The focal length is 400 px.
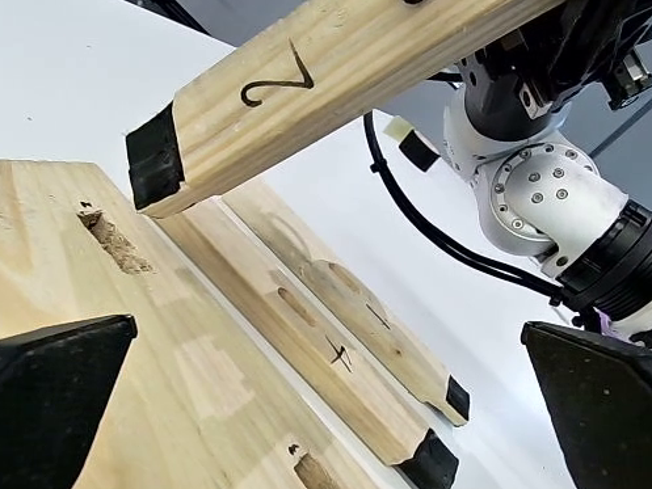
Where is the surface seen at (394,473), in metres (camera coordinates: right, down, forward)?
(0.037, 0.126, 0.204)

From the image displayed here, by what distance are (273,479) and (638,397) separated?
0.406 feet

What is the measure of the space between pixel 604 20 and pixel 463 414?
232 millimetres

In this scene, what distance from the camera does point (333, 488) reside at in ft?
0.506

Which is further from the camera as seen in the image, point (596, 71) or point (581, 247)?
point (581, 247)

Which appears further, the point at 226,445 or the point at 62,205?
the point at 62,205

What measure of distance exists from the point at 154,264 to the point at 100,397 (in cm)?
10.6

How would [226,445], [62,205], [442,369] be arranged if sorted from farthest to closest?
[442,369]
[62,205]
[226,445]

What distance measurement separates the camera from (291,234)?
0.299m

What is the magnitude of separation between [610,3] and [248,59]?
0.387 feet

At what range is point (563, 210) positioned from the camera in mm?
215

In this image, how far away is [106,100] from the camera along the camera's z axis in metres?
0.317

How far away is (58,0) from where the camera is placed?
0.384 meters

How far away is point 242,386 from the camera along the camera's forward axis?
0.532 feet

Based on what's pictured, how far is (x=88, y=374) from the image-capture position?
0.081 meters

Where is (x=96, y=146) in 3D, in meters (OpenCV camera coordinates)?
(-0.145, -0.061, 0.268)

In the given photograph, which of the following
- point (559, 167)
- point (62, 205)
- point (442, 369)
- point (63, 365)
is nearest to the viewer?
point (63, 365)

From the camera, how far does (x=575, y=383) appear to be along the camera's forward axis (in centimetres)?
7.4

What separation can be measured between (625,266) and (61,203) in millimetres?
269

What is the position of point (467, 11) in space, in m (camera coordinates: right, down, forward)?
(0.043, -0.069, 0.128)

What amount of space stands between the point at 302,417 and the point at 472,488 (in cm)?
14.7

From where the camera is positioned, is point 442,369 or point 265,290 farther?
point 442,369

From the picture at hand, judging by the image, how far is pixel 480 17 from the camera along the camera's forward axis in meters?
0.129
